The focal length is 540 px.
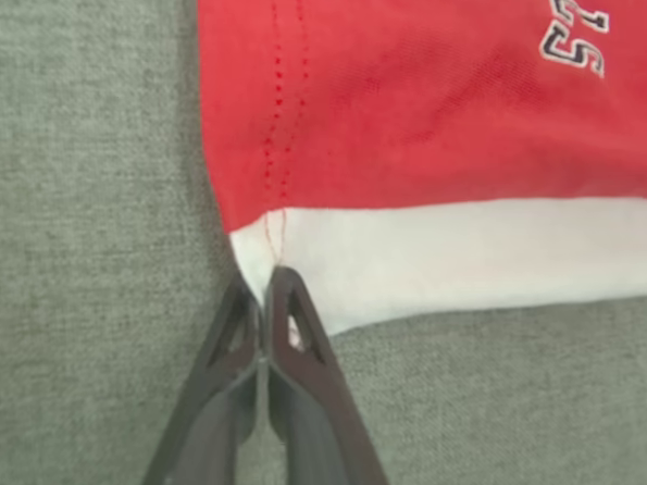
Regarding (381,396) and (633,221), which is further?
(633,221)

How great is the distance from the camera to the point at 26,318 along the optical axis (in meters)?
0.078

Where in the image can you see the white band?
(596, 248)

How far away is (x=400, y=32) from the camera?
9.6 centimetres

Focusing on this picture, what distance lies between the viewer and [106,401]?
0.083 m

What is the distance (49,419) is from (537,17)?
0.395ft

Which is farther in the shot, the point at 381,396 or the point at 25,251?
the point at 381,396

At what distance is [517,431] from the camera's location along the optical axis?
0.410 feet

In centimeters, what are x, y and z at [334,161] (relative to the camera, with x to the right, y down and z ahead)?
(0.2, -1.5, 9.7)

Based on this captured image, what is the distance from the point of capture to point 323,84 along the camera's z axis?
9.2 centimetres

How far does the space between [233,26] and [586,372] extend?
112mm

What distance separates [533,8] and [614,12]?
0.121 feet

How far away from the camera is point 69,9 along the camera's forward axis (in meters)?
0.082

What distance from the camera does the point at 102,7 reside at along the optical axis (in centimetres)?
8.5

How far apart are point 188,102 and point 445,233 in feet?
0.189

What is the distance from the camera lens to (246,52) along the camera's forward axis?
0.287 ft

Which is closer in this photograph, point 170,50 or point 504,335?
point 170,50

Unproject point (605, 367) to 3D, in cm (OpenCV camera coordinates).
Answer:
(6.7, 3.0, 13.6)
